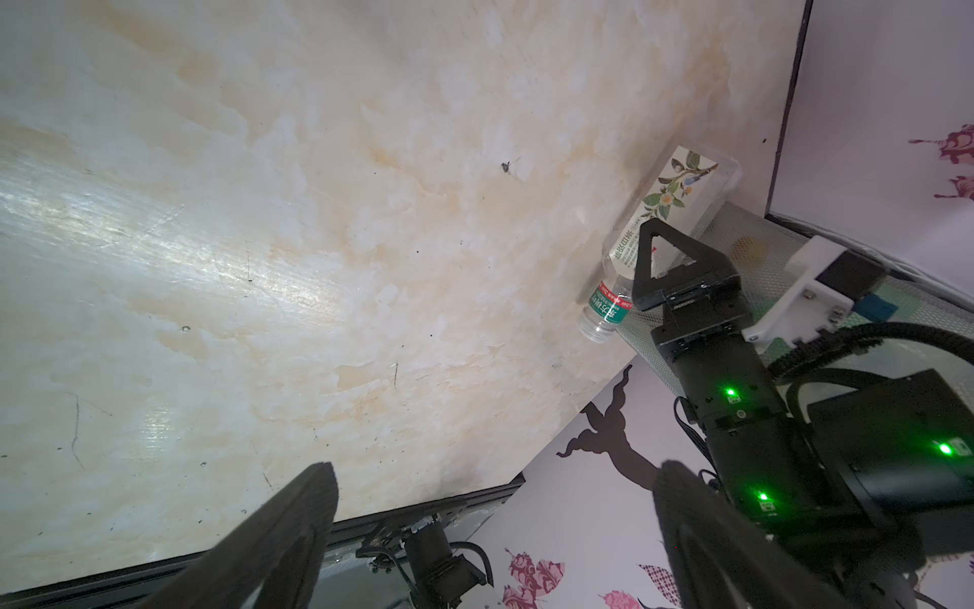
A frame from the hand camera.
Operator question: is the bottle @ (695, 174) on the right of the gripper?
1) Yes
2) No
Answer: 1
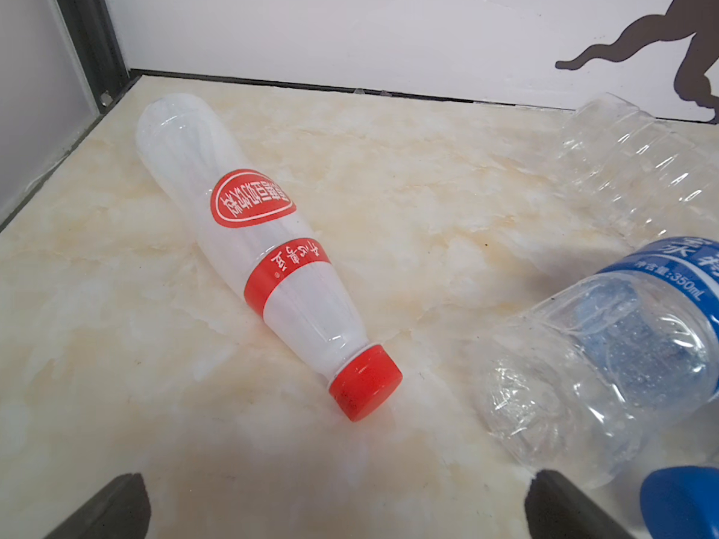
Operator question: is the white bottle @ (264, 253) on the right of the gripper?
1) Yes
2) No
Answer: 2
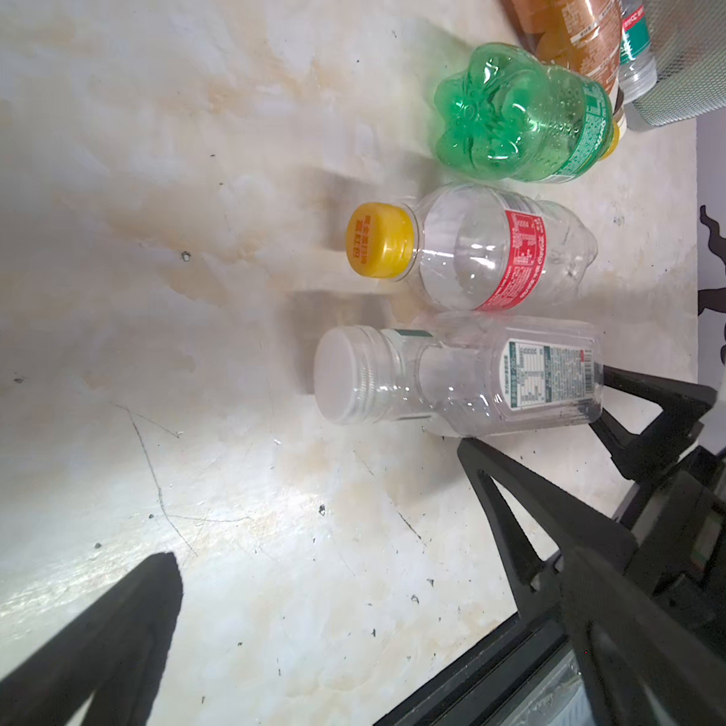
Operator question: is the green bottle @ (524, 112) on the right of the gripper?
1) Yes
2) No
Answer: 1
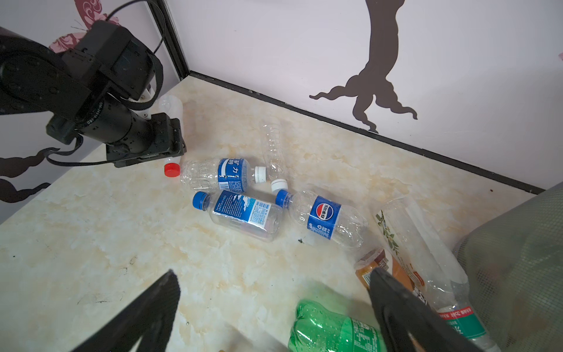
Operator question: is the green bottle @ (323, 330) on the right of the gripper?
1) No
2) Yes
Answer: 2
